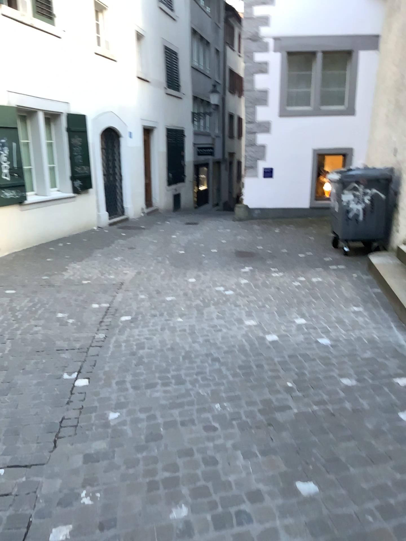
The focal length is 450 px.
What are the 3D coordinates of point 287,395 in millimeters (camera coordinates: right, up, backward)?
(550, -841, -2902)

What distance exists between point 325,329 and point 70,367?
2.21m

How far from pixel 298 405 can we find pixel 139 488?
111cm

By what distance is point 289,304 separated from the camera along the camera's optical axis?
4.84 metres

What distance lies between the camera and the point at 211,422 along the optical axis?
264 centimetres

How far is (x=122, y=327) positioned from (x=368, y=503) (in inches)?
119

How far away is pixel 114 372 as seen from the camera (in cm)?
348

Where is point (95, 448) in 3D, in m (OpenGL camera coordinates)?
(-0.59, -1.00, -2.47)

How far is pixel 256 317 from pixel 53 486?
2.74 meters

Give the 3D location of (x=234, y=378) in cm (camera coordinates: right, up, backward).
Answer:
(23, -81, -322)

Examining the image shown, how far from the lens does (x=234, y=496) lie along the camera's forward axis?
1993mm

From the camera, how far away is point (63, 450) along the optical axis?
246 cm

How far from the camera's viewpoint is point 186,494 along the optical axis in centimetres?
203

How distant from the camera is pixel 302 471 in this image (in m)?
2.12

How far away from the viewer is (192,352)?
376cm

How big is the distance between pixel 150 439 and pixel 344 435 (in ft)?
3.46

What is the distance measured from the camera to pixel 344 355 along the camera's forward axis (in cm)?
346
